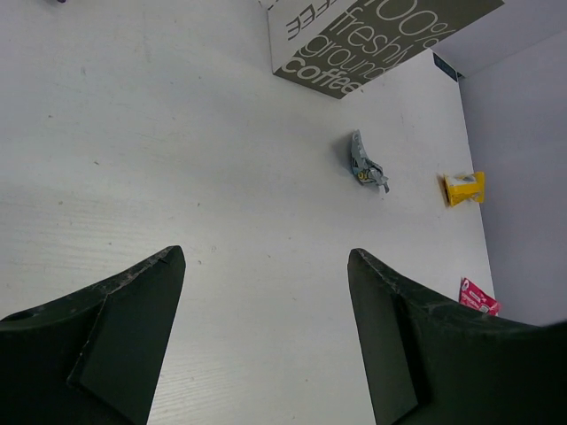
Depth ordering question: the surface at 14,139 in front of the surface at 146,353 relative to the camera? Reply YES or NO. NO
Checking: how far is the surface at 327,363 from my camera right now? About 0.388 metres
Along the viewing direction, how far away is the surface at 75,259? About 0.257 metres
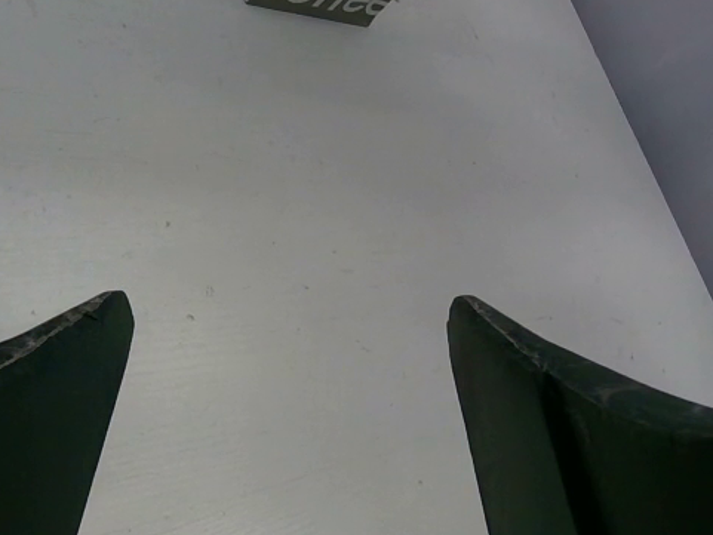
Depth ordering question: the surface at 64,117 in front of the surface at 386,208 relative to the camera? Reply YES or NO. YES
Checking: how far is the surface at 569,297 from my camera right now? About 0.541 metres
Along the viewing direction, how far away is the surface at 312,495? About 0.315 metres
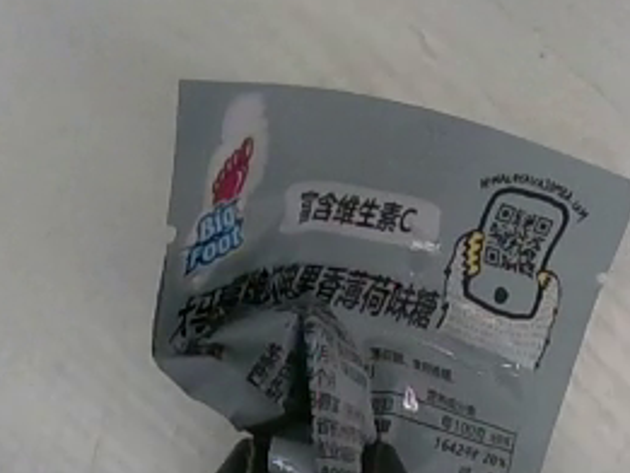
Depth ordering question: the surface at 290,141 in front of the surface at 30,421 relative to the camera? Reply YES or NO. YES
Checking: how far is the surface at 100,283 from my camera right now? About 0.165 metres
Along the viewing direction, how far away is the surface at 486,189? About 0.149 metres
